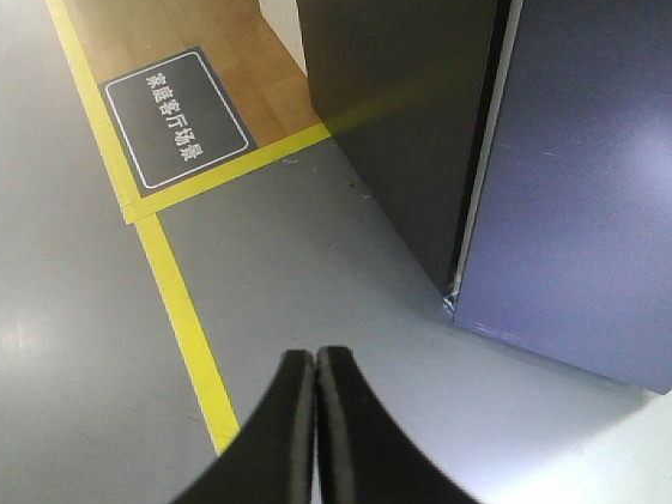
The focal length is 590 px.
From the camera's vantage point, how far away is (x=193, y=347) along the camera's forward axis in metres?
1.209

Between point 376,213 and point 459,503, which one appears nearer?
point 459,503

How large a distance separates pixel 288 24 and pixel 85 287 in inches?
31.68

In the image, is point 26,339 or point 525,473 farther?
point 26,339

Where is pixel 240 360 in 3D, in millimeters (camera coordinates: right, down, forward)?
(-192, 219, 1183)

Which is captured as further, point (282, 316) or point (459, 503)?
point (282, 316)

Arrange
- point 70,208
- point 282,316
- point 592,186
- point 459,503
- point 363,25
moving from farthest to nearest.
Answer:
point 70,208
point 282,316
point 363,25
point 592,186
point 459,503

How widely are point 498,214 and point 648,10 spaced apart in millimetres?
346

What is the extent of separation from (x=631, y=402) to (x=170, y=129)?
1.193 meters

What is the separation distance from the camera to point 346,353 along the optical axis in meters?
0.105

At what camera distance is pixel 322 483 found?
0.098m

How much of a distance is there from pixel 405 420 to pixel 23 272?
927mm

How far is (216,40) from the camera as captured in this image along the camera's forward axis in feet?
5.369

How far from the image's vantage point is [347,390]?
92mm

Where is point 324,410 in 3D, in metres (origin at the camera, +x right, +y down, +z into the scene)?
(-0.002, 0.025, 0.094)

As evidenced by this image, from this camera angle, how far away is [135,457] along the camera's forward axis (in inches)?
44.00

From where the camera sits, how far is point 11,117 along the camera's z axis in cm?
159.9

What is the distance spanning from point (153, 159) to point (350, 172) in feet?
1.660

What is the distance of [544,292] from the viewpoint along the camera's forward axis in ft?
2.975

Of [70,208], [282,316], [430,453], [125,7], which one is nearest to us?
[430,453]

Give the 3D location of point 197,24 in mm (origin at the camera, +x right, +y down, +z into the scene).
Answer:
(-405, -664, 1678)

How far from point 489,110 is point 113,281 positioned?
94.1 centimetres

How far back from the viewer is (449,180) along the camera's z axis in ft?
2.863
